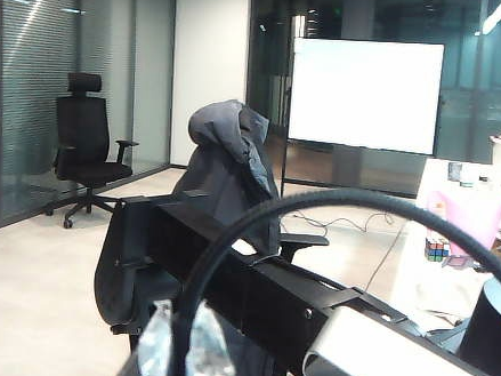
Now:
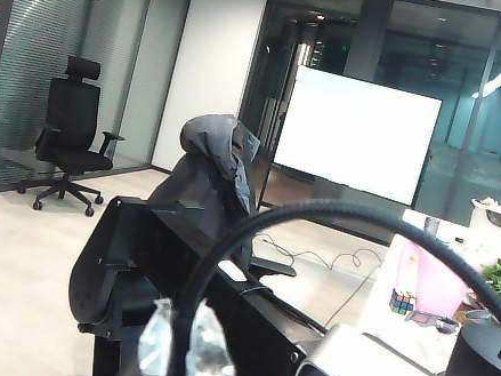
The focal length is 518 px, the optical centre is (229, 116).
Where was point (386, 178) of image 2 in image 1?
[402, 132]
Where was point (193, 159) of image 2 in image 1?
[205, 150]
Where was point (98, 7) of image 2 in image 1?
[87, 19]
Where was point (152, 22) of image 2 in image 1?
[143, 24]
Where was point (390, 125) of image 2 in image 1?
[396, 78]
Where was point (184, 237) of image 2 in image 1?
[193, 223]
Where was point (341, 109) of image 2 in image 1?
[345, 72]
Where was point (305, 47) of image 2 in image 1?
[299, 19]
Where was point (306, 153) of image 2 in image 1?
[318, 123]
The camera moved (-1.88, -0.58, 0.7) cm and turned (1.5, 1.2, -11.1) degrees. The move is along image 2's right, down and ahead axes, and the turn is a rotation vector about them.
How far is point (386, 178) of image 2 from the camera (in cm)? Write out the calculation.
Match in image 1: (402, 132)
Lens distortion: small
With the camera's turn undone = (402, 132) rotated by (-1.5, -1.2, 11.1) degrees = (383, 177)
Disparity in x = 383 - 386 = -3 px, too small to triangulate
Depth by eye ~ 290.6 cm
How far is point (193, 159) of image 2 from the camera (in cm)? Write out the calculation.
Match in image 1: (205, 150)
Lens distortion: small
With the camera's turn undone = (205, 150) rotated by (-1.5, -1.2, 11.1) degrees = (187, 157)
Disparity in x = 187 - 193 = -6 px, too small to triangulate
Depth by eye ~ 150.7 cm
